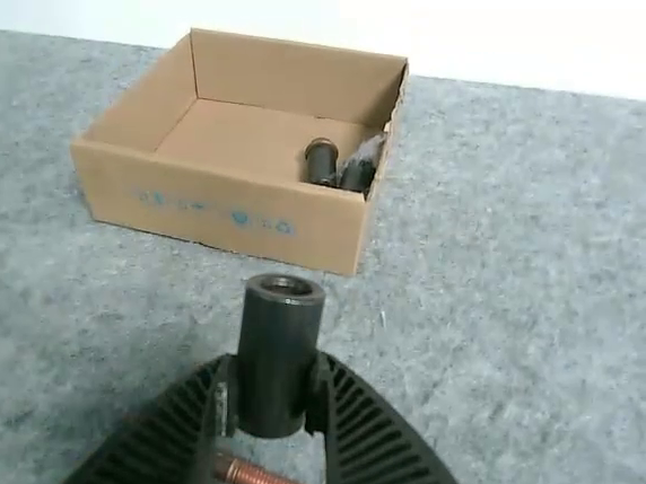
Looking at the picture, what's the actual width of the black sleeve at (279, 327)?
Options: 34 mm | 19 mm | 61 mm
19 mm
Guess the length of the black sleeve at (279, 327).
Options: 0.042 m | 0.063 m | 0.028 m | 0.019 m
0.042 m
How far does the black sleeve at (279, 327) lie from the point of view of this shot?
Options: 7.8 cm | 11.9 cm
11.9 cm
